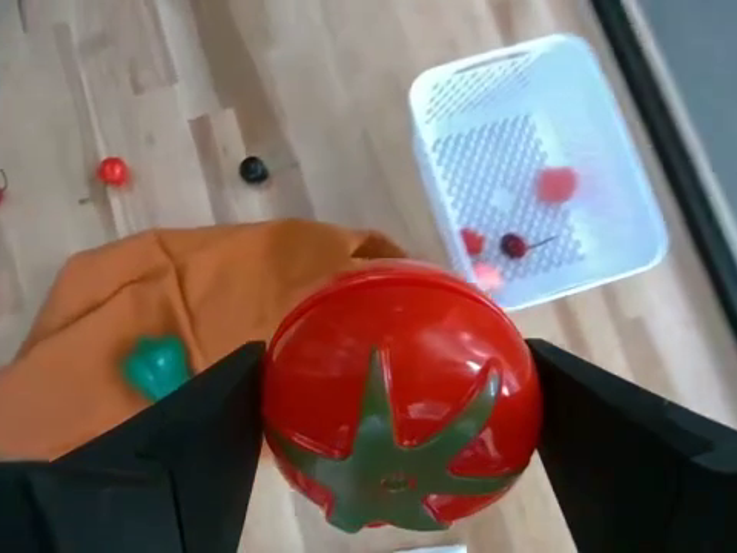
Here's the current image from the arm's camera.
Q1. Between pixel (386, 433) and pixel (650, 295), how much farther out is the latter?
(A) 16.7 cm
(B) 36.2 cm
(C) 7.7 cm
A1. (B)

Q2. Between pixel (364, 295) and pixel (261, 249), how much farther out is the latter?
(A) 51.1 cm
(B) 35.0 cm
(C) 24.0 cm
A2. (B)

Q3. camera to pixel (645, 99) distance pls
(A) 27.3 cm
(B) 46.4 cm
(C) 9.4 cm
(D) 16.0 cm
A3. (B)

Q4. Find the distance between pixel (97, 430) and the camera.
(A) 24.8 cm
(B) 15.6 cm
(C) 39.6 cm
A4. (C)

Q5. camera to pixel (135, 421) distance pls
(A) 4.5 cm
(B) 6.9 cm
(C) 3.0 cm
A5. (B)

